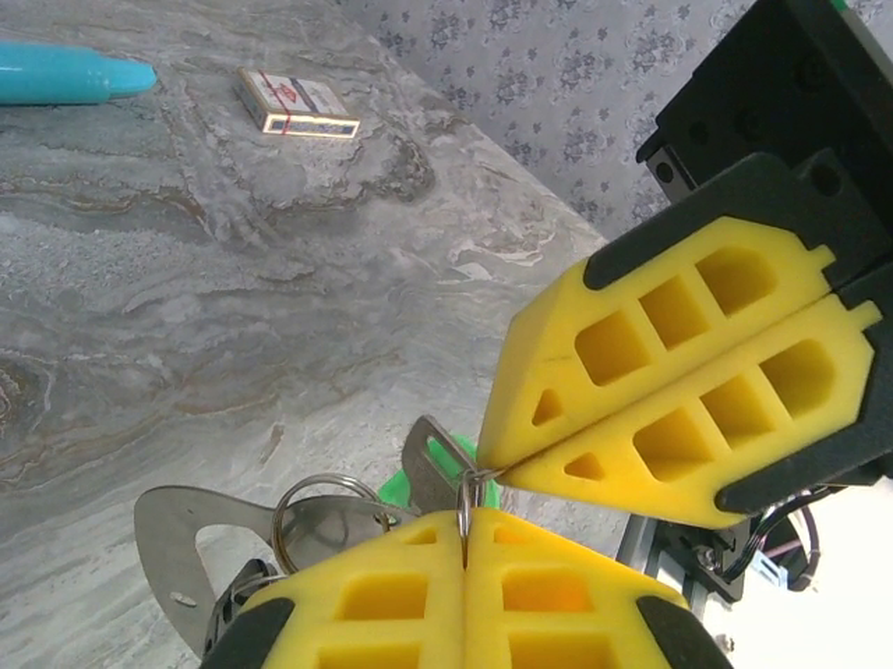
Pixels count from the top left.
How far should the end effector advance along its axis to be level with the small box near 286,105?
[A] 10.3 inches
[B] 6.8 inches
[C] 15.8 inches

C

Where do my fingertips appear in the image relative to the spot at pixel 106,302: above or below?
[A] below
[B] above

A

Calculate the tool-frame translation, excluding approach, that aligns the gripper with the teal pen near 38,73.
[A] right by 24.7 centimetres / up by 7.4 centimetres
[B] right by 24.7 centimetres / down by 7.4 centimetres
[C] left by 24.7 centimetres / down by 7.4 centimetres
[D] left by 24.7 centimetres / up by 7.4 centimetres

D

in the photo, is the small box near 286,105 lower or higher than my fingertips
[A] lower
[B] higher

B

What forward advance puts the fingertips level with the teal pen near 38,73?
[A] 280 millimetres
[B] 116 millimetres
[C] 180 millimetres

A

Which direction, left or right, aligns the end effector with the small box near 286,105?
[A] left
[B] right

A

